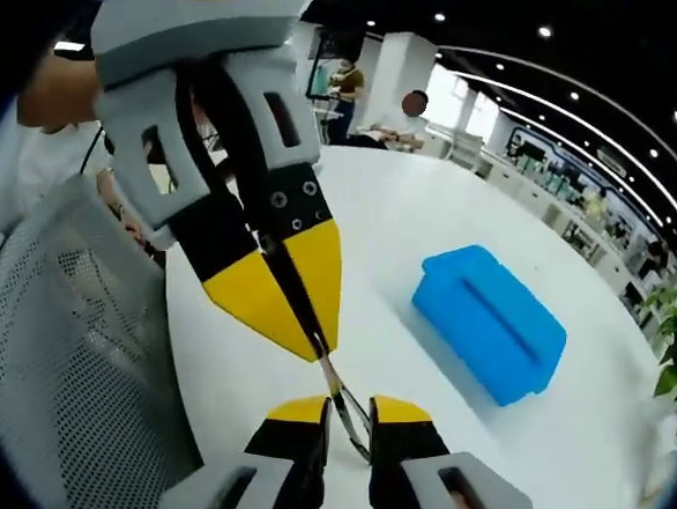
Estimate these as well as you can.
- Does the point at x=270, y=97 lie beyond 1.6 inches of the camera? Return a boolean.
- true
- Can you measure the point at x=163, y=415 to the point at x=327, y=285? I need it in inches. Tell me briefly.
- About 5.9 inches, straight-line.
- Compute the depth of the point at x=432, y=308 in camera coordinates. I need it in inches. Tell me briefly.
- Approximately 8.8 inches.
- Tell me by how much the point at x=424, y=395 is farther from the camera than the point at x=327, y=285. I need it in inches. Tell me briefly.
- Roughly 3.0 inches farther from the camera.
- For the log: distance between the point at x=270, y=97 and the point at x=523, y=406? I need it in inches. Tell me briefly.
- About 12.0 inches, straight-line.
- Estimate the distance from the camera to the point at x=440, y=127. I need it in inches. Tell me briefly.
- Approximately 173.2 inches.
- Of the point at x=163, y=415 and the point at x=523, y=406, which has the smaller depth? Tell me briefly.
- The closer one is the point at x=163, y=415.
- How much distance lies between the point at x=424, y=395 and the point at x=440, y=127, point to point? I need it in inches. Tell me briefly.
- Roughly 217.1 inches in a straight line.
